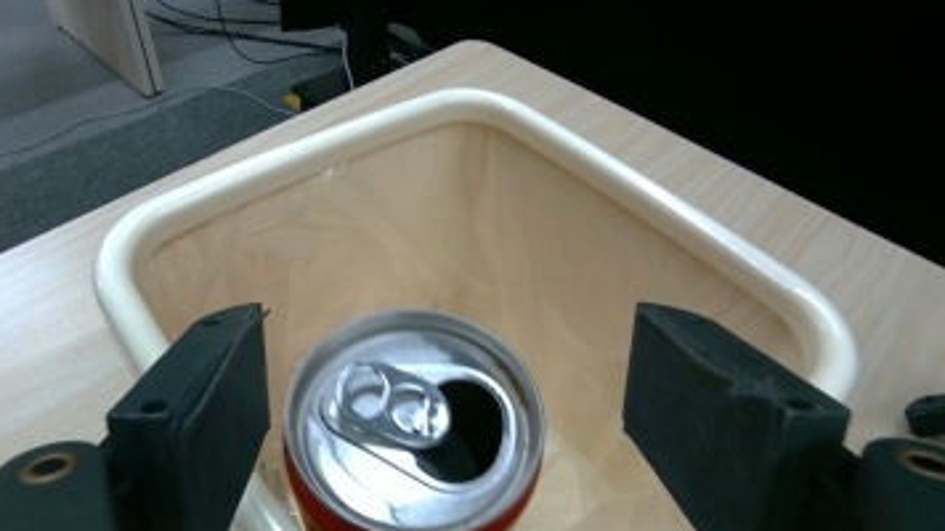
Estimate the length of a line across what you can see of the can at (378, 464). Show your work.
True span ~ 5.1 cm
Opposite edges: (288, 464), (540, 464)
Apparent span = 540 - 288 = 252 px
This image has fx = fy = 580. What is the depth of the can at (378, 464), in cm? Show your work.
Distance from the camera = focal length * true span / apparent span = 580 * 5.1 / 252 = 11.7 cm
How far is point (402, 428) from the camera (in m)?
0.12
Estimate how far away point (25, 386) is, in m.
0.29
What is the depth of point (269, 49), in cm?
171.5
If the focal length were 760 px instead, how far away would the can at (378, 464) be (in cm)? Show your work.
Distance from the camera = focal length * true span / apparent span = 760 * 5.1 / 252 = 15.4 cm
